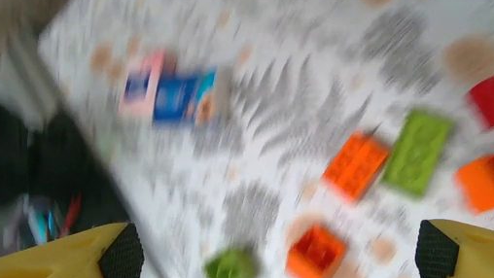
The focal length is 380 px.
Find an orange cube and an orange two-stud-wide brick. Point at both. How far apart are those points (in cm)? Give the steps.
Orange cube: pixel (316, 256), depth ~ 28.3 cm
Orange two-stud-wide brick: pixel (351, 172), depth ~ 29.1 cm
Gap in the image plane ~ 6.7 cm
Depth gap = 29.1 - 28.3 = 0.8 cm
Straight-line distance = sqrt(gap in the image plane**2 + depth gap**2) = sqrt(6.7**2 + 0.8**2) = 6.7 cm
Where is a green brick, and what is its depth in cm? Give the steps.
Location: (418, 148)
Edge pixels: (401, 189), (432, 114)
Apparent size = sqrt((432 - 401)**2 + (189 - 114)**2) = 81 px
Actual size ~ 6.1 cm
Distance from the camera = focal length * actual size / apparent size = 380 * 6.1 / 81 = 28.6 cm
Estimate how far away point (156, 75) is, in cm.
40.4
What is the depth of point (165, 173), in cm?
39.0
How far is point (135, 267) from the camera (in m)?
0.090
